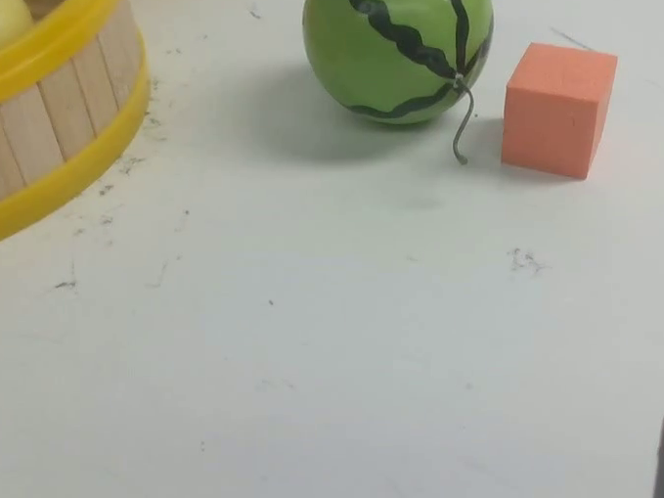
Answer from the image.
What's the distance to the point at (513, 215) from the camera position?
About 0.343 m.
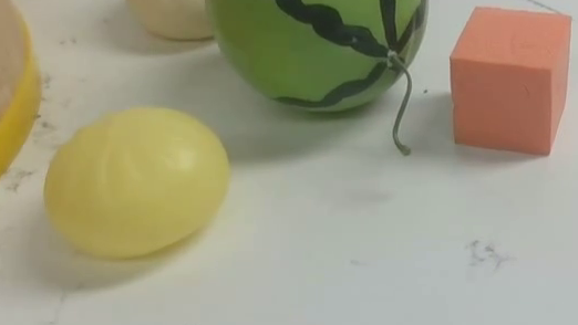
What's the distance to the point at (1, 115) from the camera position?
About 0.382 m.
